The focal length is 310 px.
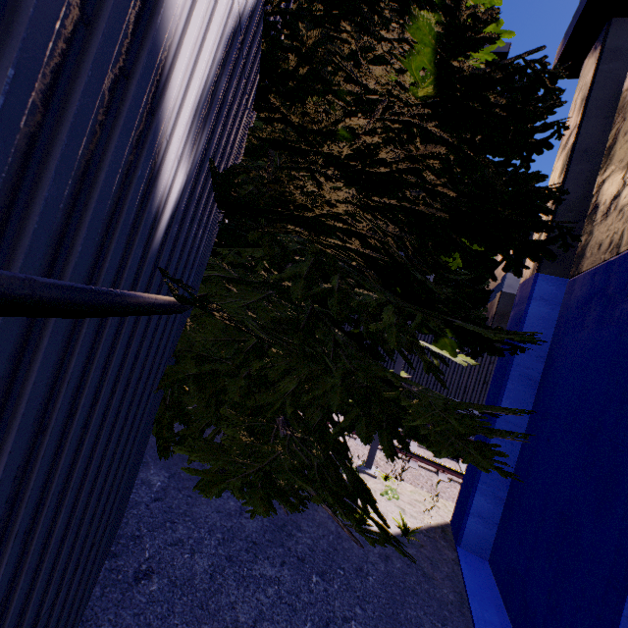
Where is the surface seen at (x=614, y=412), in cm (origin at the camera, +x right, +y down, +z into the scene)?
(318, 104, 332)

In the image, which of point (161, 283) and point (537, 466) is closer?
point (161, 283)

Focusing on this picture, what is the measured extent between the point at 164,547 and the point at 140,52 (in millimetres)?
4561

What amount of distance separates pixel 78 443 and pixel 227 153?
2149 millimetres

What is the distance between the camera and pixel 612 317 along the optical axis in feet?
12.7

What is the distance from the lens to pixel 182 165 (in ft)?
5.49

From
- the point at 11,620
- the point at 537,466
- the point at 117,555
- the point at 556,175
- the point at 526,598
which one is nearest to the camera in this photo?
the point at 11,620

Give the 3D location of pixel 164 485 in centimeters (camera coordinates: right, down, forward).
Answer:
(-225, 258, 473)

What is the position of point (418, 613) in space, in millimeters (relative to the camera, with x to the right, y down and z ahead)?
(1274, 3655, 3828)

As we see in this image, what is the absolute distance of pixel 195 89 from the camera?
155cm

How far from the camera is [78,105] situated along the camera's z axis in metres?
0.92

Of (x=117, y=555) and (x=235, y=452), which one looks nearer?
(x=235, y=452)

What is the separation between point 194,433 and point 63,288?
412 cm

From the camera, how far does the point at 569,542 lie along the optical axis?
134 inches

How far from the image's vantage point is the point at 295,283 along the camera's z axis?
12.7ft

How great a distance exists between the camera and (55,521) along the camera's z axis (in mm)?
1526

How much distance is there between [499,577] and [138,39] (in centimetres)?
699

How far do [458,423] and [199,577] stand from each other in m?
3.22

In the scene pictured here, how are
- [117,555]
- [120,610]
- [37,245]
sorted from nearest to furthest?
[37,245], [120,610], [117,555]

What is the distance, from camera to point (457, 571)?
16.0 feet

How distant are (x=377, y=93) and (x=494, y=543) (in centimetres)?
710

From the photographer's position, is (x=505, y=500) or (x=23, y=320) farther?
(x=505, y=500)

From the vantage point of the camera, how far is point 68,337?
1.15m
